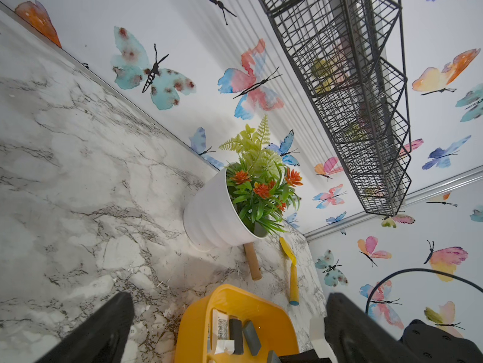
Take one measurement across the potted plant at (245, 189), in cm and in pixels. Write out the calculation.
True size ~ 19.4 cm
Opposite edges: (184, 225), (285, 166)
Size in the image = sqrt((285 - 184)**2 + (225 - 166)**2) = 117 px
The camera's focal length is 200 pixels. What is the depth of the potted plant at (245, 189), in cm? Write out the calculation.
Depth = focal length * true size / size in the image = 200 * 19.4 / 117 = 33.2 cm
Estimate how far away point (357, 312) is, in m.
0.077
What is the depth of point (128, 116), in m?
0.369
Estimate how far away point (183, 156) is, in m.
0.452
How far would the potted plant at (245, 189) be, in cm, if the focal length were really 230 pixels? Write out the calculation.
Depth = focal length * true size / size in the image = 230 * 19.4 / 117 = 38.1 cm
